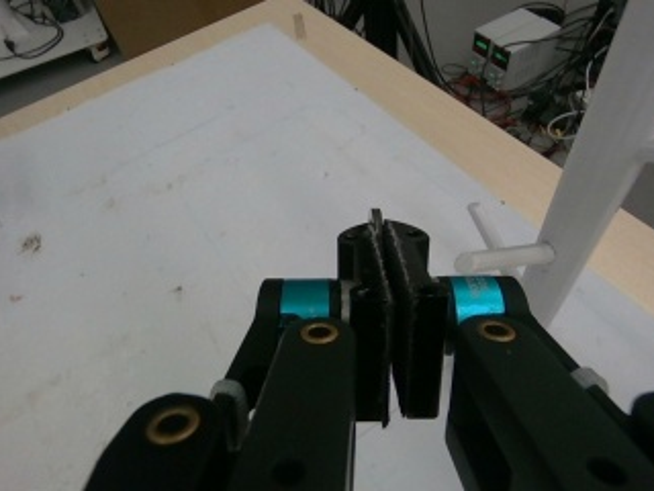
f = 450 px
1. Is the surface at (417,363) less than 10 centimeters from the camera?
Yes
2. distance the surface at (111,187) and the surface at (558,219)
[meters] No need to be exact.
Roughly 0.39 meters.
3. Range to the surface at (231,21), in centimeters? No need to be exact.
Estimated at 60 centimeters.
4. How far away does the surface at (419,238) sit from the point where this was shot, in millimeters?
Approximately 102 millimeters.
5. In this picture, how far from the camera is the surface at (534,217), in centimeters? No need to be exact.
Estimated at 34 centimeters.
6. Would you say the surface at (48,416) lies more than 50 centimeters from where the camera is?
No
